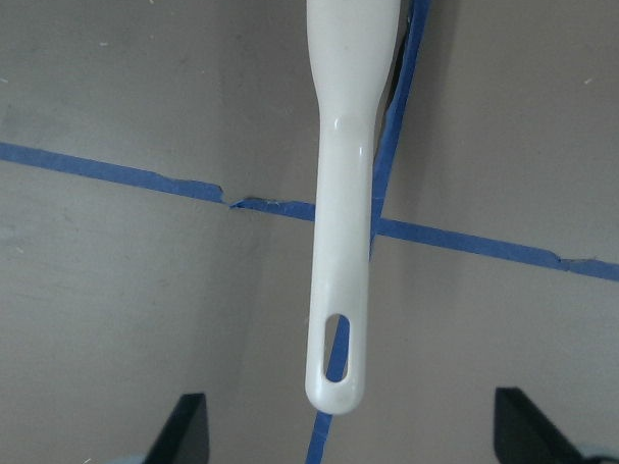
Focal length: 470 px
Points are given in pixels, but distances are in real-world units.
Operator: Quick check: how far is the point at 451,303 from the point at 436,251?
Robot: 0.033 m
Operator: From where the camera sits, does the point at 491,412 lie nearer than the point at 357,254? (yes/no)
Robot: no
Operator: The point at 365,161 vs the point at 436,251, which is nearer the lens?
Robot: the point at 365,161
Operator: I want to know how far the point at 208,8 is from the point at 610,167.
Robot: 0.225 m
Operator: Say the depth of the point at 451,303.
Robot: 0.274 m
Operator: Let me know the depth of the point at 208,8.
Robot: 0.239 m
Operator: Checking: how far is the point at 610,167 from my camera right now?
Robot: 0.249 m
